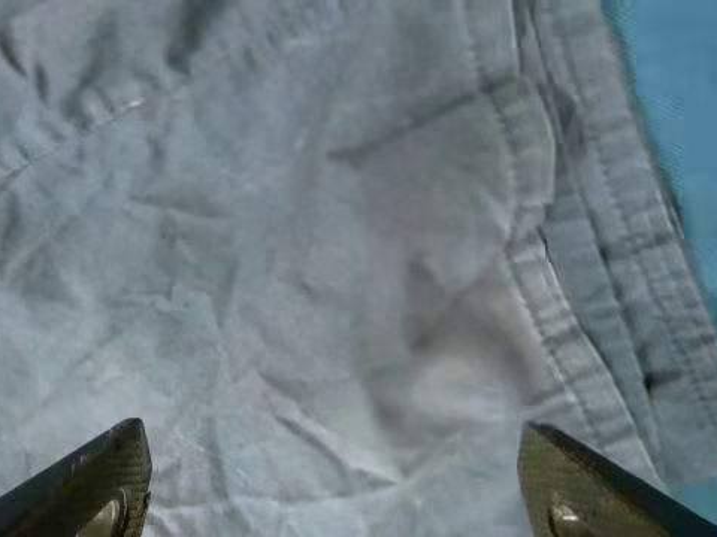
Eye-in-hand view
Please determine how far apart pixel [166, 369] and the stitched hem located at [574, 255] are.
16.6 cm
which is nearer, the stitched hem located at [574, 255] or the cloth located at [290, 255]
The stitched hem
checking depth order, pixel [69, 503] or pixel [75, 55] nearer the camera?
Pixel [69, 503]
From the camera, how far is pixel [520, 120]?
14.6 cm
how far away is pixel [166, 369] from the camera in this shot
20.6 cm
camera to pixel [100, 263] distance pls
19.4 cm
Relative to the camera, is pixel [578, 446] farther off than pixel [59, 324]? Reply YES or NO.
NO
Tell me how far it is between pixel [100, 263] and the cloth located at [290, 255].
8.2 cm
